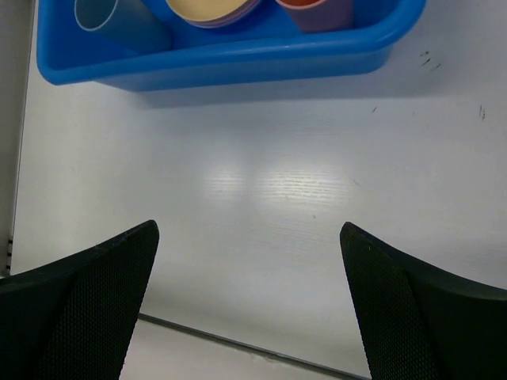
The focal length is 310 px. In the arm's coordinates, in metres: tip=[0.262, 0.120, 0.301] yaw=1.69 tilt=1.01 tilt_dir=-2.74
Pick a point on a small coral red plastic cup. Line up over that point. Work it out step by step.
Small coral red plastic cup: pixel (314, 16)
Going straight down, the gripper lands at: (345, 218)
Offset right in the image ≈ -0.007 m
Offset up in the image ≈ 0.209 m
Image right, in the arm's axes = (cos(yaw), sin(yaw)) = (cos(1.69), sin(1.69)) = (-0.119, 0.993)
Image up, in the arm's axes = (-sin(yaw), cos(yaw)) = (-0.993, -0.119)
Move = offset right × image right + offset up × image up = -0.007 × (-0.119, 0.993) + 0.209 × (-0.993, -0.119) = (-0.207, -0.032) m
Goal = tip + move = (0.262, 0.120) + (-0.207, -0.032) = (0.055, 0.088) m
Distance to move = √((-0.207)² + (-0.032)²) = 0.209 m
Lined up already (within 0.02 m)? 0.209 ≥ 0.02, so no
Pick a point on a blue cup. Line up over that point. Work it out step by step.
Blue cup: pixel (125, 21)
Going straight down, the gripper lands at: (345, 218)
Offset right in the image ≈ -0.274 m
Offset up in the image ≈ 0.274 m
Image right, in the arm's axes = (cos(yaw), sin(yaw)) = (cos(1.69), sin(1.69)) = (-0.119, 0.993)
Image up, in the arm's axes = (-sin(yaw), cos(yaw)) = (-0.993, -0.119)
Move = offset right × image right + offset up × image up = -0.274 × (-0.119, 0.993) + 0.274 × (-0.993, -0.119) = (-0.239, -0.305) m
Goal = tip + move = (0.262, 0.120) + (-0.239, -0.305) = (0.023, -0.185) m
Distance to move = √((-0.239)² + (-0.305)²) = 0.387 m
Lined up already (within 0.02 m)? 0.387 ≥ 0.02, so no
